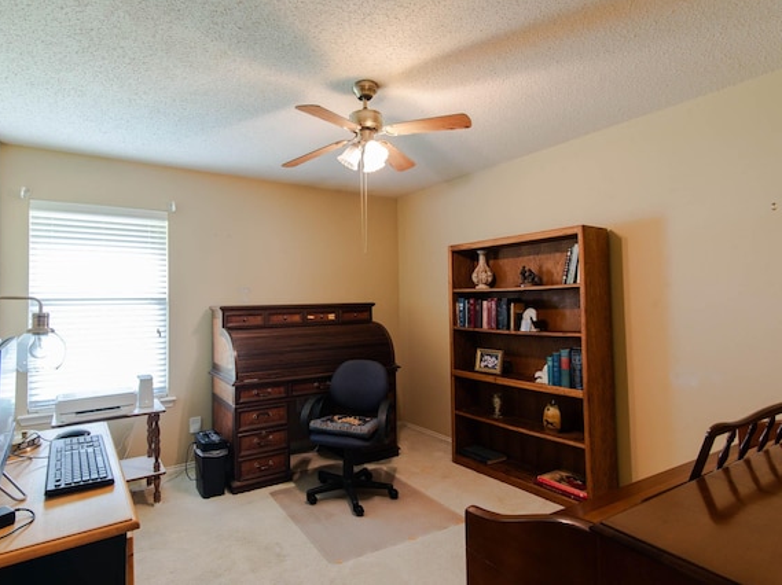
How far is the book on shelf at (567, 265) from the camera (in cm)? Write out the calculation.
Edge pixels: (570, 247), (565, 283)
True size ≈ 25.4 cm
Size in pixels = sqrt((570 - 565)^2 + (283 - 247)^2) = 36 px
Focal length ≈ 430 px
Depth = focal length * true size / size in pixels = 430 * 25.4 / 36 = 303.4 cm
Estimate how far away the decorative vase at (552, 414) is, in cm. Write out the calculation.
Edge pixels: (553, 399), (553, 431)
True size ≈ 22.6 cm
Size in pixels = 431 - 399 = 32 px
Depth = focal length * true size / size in pixels = 430 * 22.6 / 32 = 303.7 cm
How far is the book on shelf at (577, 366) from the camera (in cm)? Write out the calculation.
Edge pixels: (576, 348), (577, 389)
True size ≈ 27.5 cm
Size in pixels = sqrt((577 - 576)^2 + (389 - 348)^2) = 41 px
Depth = focal length * true size / size in pixels = 430 * 27.5 / 41 = 288.4 cm
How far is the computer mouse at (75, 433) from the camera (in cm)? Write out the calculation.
Edge pixels: (55, 436), (90, 432)
True size ≈ 17.0 cm
Size in pixels = sqrt((90 - 55)^2 + (436 - 432)^2) = 35 px
Depth = focal length * true size / size in pixels = 430 * 17.0 / 35 = 208.9 cm
